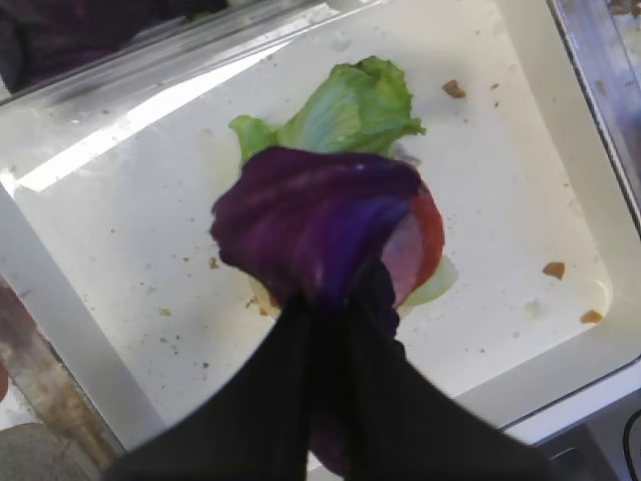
Point to a purple cabbage leaf. Answer NOT_FOUND if you can't see it.
=> 306,215
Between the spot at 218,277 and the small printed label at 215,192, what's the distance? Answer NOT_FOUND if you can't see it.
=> NOT_FOUND
Please tell me the depth of the spot at 531,393 as seen from the camera.
=> The estimated depth of the spot at 531,393 from the camera is 24.3 cm.
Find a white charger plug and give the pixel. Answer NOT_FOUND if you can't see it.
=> NOT_FOUND
